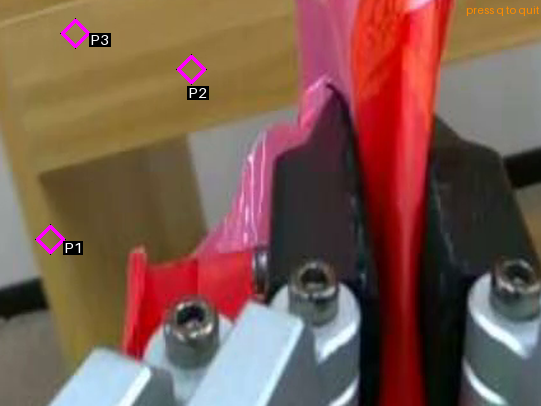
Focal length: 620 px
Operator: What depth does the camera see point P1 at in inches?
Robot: 15 inches
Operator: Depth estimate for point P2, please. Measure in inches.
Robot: 14 inches
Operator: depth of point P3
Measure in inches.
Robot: 14 inches
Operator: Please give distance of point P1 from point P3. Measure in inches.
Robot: 4 inches
